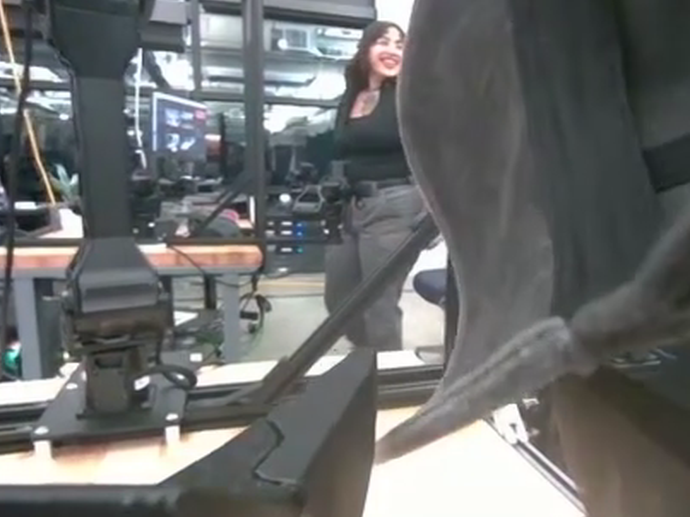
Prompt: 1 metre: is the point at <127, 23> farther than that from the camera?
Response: No

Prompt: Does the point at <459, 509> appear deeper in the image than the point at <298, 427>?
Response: Yes

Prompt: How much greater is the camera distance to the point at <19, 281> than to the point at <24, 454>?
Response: 1.268 metres

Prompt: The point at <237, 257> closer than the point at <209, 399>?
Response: No

